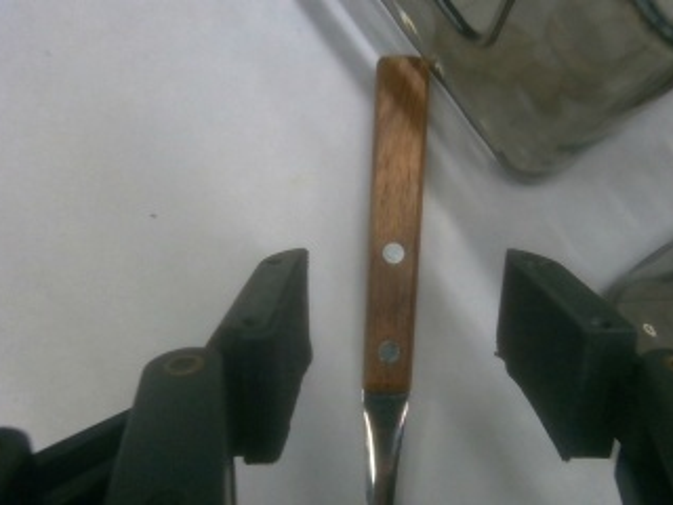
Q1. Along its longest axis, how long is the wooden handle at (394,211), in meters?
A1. 0.099 m

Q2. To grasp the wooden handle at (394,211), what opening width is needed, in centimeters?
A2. 1.4 cm

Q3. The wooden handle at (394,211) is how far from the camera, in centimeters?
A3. 13.4 cm

